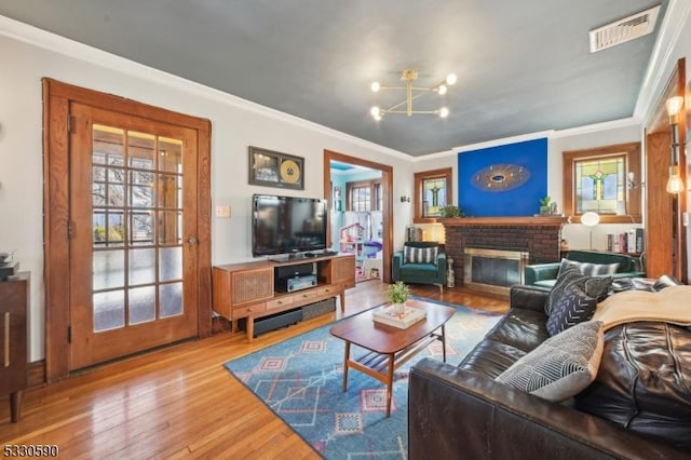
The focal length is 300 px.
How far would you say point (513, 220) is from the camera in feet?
14.8

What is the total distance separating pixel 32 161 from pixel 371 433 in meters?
2.86

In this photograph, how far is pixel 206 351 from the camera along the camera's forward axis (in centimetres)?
263

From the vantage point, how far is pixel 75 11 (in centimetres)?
184

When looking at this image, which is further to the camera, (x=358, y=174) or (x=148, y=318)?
(x=358, y=174)

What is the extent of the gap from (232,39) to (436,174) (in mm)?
4389

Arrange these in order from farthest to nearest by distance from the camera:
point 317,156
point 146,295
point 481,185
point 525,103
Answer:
point 481,185, point 317,156, point 525,103, point 146,295

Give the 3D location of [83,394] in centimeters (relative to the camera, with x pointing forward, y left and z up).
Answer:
(198, 175, -110)

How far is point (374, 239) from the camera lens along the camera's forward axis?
7.14 metres

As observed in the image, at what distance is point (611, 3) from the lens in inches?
70.1

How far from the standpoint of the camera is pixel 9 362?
1.67 m

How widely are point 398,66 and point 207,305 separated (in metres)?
2.79

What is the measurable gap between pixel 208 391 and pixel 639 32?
3832 mm

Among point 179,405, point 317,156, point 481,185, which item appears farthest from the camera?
point 481,185

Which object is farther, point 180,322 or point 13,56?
point 180,322

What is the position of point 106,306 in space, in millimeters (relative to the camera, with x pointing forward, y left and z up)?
(2396, 1927, -613)

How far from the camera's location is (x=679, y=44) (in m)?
1.92

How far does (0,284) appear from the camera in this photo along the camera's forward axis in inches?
65.2

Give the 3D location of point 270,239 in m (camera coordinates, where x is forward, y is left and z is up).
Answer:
(3.23, 0.81, -0.10)

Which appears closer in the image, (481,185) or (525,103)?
(525,103)

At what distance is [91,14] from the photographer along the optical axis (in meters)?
1.87

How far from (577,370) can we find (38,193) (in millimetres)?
3163

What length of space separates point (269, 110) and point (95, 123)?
5.34 ft
